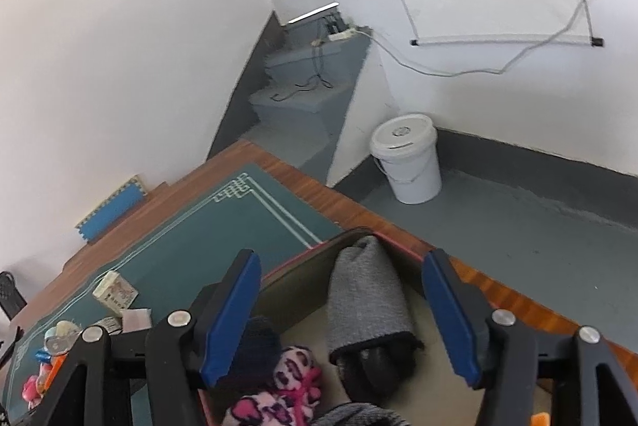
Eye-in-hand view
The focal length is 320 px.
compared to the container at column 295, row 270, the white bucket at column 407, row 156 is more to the right in this shot.
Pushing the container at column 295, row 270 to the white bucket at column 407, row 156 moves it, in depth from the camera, farther
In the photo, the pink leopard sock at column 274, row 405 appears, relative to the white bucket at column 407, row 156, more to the left.
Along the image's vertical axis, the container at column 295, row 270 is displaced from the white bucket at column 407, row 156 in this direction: down.
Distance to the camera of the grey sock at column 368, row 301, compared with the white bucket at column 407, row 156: closer.
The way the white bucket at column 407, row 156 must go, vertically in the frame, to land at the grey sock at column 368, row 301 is down.
